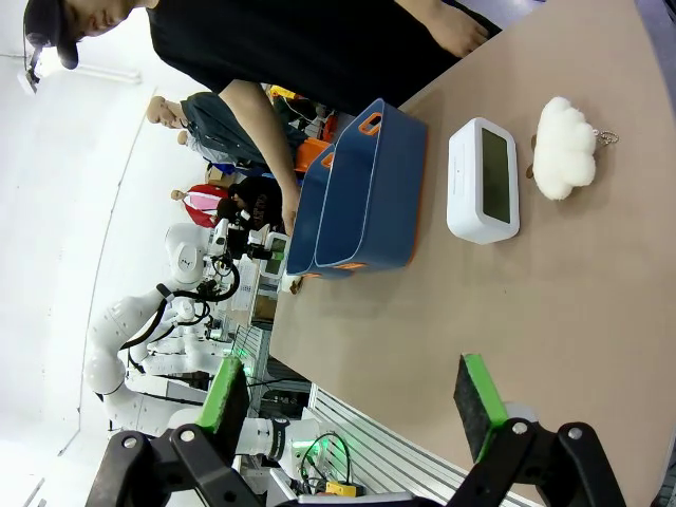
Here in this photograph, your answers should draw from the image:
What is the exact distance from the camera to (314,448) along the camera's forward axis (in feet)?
3.416

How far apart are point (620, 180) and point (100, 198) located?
5.800 meters

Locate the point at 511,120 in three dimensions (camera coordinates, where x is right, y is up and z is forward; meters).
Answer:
(0.218, 0.177, 0.426)

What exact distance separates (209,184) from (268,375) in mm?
3506

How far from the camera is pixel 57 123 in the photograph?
4.350 metres

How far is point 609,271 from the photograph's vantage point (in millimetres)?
275

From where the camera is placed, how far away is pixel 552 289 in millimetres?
333

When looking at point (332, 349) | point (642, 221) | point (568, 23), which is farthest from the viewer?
point (332, 349)

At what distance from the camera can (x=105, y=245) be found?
15.397ft

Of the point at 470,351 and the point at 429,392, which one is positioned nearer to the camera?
the point at 470,351

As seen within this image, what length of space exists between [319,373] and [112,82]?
6.095 meters

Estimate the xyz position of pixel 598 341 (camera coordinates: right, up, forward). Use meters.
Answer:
(0.225, -0.070, 0.273)

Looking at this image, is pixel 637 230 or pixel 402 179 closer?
pixel 637 230

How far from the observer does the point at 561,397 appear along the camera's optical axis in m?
0.293

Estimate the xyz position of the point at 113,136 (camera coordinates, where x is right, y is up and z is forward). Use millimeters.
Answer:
(-3360, 1854, 4811)

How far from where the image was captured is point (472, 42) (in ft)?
1.948

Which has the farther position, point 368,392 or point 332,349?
point 332,349

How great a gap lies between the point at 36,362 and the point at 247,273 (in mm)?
4215

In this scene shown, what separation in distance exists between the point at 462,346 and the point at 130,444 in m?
0.404

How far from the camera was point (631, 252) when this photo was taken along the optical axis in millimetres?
257

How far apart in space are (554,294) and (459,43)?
506 millimetres

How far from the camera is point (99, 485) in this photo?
0.082 meters

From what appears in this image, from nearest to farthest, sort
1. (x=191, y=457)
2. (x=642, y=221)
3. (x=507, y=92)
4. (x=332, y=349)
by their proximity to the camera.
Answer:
(x=191, y=457)
(x=642, y=221)
(x=507, y=92)
(x=332, y=349)
